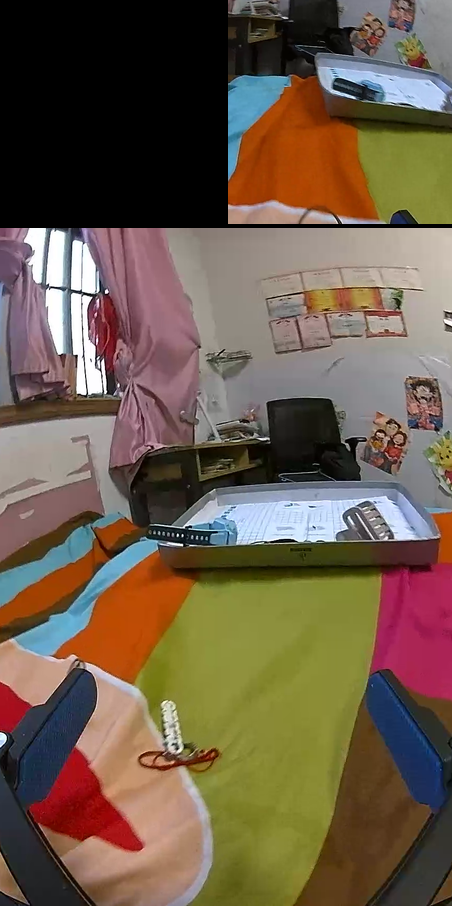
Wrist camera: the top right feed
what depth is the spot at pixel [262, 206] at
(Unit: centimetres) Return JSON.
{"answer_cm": 23.0}
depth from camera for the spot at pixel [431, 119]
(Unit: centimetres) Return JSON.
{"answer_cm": 38.2}
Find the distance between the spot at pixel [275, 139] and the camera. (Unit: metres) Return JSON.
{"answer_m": 0.324}
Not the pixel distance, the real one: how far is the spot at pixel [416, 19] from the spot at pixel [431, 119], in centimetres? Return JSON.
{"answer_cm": 203.4}
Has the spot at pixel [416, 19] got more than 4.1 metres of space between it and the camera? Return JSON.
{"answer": false}
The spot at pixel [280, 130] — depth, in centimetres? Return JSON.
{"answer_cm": 34.0}
